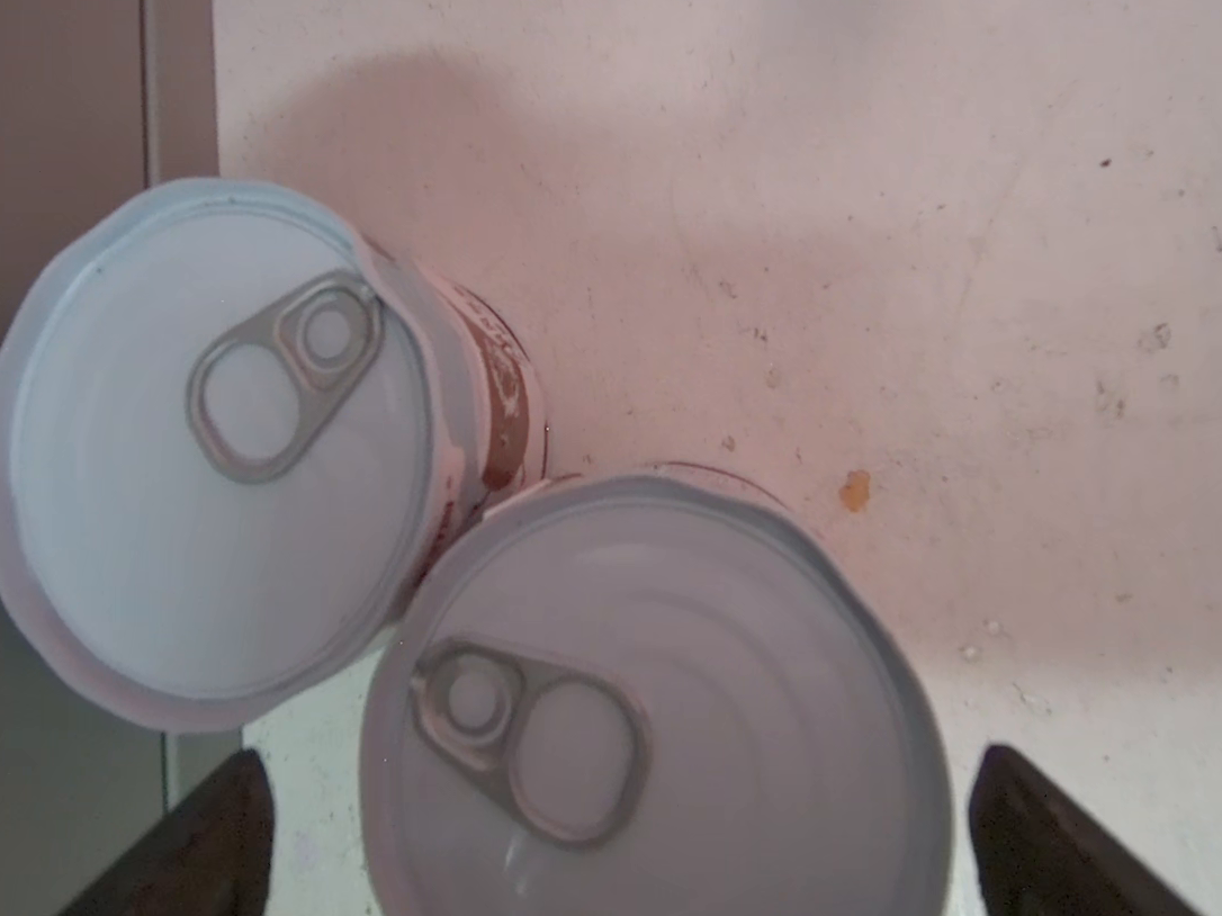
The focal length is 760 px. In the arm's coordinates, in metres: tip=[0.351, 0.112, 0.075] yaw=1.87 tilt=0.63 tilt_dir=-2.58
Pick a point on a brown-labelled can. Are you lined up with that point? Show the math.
Brown-labelled can: at (209, 458)
Going straight down, the gripper lands at: (605, 777)
Gap right in the image ≈ -0.058 m
Gap up in the image ≈ 0.039 m
Image right, in the arm's axes = (cos(yaw), sin(yaw)) = (cos(1.87), sin(1.87)) = (-0.295, 0.956)
Image up, in the arm's axes = (-sin(yaw), cos(yaw)) = (-0.956, -0.295)
Move = gap right * image right + gap up * image up = -0.058 * (-0.295, 0.956) + 0.039 * (-0.956, -0.295) = (-0.020, -0.067) m
New position = tip + move = (0.351, 0.112) + (-0.020, -0.067) = (0.331, 0.045) m
Distance to move = sqrt((-0.020)^2 + (-0.067)^2) = 0.070 m
Lined up (within 0.02 m)? 0.070 >= 0.02, so no
